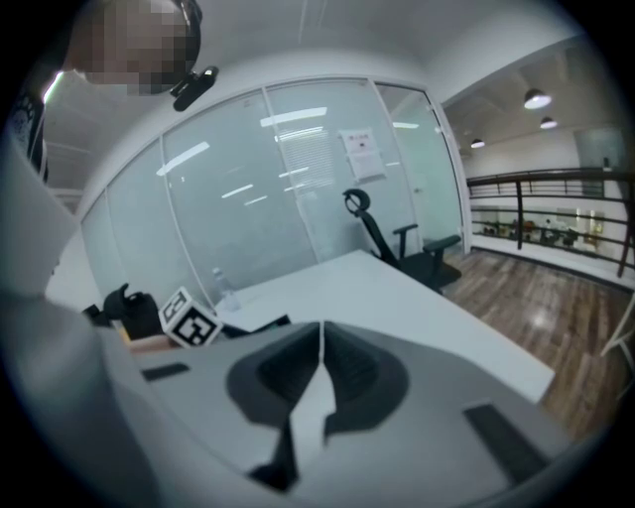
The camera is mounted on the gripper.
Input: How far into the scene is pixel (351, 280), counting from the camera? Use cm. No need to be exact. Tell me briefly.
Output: Pixel (351, 280) lies at roughly 64 centimetres from the camera.
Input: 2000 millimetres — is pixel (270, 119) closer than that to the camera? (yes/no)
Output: Yes.
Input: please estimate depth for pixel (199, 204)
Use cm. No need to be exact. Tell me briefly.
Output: Looking through the camera, pixel (199, 204) is about 102 centimetres away.
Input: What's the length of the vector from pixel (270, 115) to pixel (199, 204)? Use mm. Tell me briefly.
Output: The distance from pixel (270, 115) to pixel (199, 204) is 969 millimetres.
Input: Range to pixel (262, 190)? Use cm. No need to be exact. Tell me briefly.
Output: From where the picture was taken, pixel (262, 190) is about 110 centimetres away.
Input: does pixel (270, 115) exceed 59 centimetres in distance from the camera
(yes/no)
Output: Yes.
